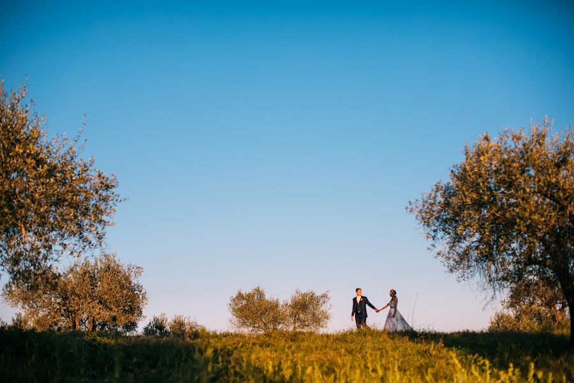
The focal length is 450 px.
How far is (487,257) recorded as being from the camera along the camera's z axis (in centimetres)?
1858

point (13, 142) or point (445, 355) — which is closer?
point (445, 355)

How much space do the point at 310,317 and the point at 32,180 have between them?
150ft

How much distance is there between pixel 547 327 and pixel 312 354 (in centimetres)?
1813

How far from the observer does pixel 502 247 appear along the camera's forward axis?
1734 centimetres

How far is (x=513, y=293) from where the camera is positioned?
20.6 m

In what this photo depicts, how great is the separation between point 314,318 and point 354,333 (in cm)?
4063

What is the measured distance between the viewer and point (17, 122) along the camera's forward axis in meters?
20.3

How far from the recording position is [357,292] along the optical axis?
2472 centimetres

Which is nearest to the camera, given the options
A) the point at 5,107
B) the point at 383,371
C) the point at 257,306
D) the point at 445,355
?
the point at 383,371

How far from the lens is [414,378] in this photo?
31.0 ft

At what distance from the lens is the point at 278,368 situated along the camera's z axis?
399 inches

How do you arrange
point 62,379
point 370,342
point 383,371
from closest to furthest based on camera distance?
point 62,379 → point 383,371 → point 370,342

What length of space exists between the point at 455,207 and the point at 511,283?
3855mm

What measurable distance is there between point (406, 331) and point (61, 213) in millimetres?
16435

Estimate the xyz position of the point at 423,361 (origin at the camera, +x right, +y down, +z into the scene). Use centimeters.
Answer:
(382, 475, 1247)

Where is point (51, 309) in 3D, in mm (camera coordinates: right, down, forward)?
(-21160, 10565, 40062)

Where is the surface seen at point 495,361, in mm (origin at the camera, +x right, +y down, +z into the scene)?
(6311, 5152, 13523)

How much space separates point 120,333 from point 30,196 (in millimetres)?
7319

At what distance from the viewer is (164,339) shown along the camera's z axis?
14672mm

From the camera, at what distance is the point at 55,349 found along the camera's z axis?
38.5 feet

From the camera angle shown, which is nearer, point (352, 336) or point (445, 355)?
point (445, 355)
